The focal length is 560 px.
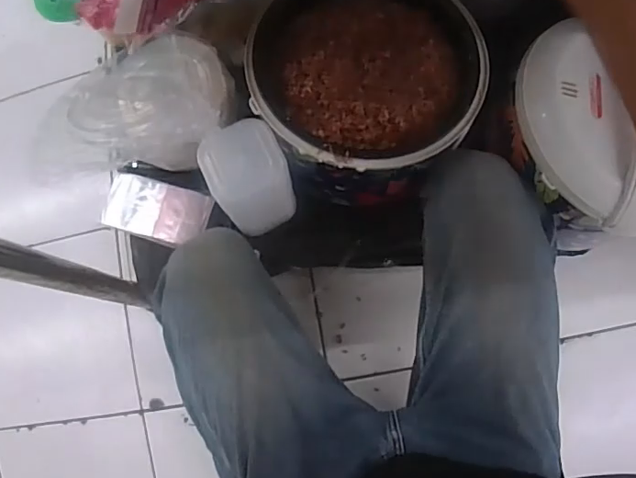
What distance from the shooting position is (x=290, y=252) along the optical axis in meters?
0.770

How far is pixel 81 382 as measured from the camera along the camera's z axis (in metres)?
0.853

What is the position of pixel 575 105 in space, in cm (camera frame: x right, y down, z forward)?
(26.6, -14.6, 53.4)

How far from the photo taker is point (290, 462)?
0.525 m

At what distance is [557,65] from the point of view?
1.772 ft

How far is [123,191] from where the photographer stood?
739mm

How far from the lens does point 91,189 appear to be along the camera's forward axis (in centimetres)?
88.9

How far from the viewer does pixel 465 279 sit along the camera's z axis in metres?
0.544

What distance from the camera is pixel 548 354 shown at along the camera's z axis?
53.1cm

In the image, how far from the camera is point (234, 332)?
0.578 m

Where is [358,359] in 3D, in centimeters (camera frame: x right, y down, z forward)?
(6.2, 18.2, 84.2)

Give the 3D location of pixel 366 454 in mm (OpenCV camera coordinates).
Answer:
(49, 217, 541)

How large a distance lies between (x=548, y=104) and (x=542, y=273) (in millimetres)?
177
